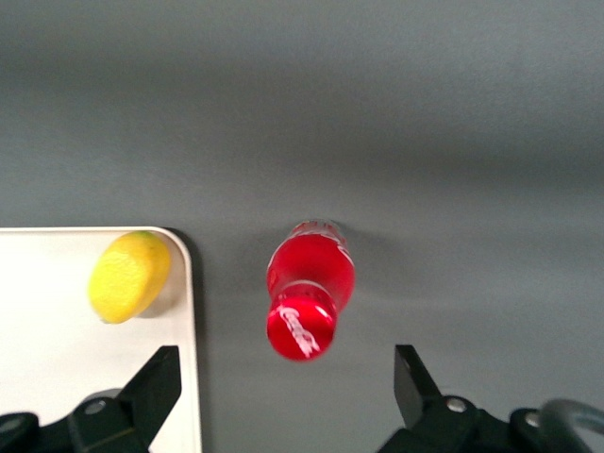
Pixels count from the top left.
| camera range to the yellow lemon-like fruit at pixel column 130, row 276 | 0.267 m |
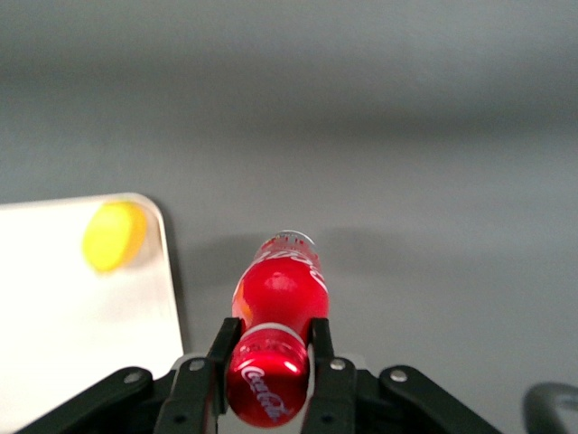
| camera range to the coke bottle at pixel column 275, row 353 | 0.115 m |
